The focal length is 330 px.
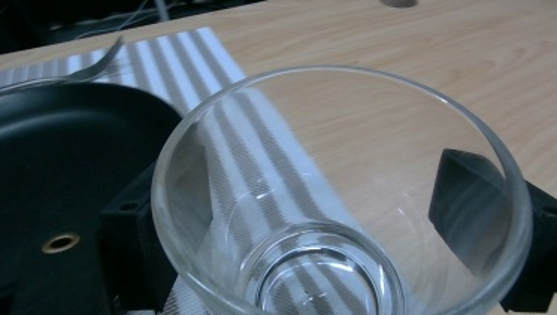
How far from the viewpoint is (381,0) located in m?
0.415

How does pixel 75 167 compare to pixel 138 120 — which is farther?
pixel 138 120

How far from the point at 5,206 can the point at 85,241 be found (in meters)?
0.185

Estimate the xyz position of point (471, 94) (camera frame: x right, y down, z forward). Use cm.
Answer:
(16.5, -5.4, 26.9)

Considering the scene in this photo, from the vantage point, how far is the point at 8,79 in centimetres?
32.5

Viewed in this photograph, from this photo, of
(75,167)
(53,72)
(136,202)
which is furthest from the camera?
(53,72)

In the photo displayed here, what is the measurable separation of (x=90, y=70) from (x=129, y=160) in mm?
151

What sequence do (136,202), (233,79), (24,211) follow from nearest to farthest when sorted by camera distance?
(136,202), (24,211), (233,79)

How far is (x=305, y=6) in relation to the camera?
1.342ft

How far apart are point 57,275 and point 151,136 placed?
0.604 ft

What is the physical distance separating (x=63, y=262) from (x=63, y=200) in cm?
16.9

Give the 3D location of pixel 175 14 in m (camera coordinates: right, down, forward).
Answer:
(-0.488, -0.682, 1.555)

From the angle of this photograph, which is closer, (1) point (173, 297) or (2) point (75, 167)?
(1) point (173, 297)

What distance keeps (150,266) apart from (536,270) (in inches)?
3.32

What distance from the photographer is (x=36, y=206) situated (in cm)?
19.9

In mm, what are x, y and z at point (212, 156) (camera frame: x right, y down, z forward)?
(-20, 0, 98)

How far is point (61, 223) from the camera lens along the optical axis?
190mm

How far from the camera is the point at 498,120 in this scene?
24.4 centimetres

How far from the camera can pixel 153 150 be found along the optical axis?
0.223 meters

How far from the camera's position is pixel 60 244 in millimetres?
67

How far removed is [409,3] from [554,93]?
0.690 feet

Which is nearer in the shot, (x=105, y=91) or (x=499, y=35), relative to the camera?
(x=105, y=91)

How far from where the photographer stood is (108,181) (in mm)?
209
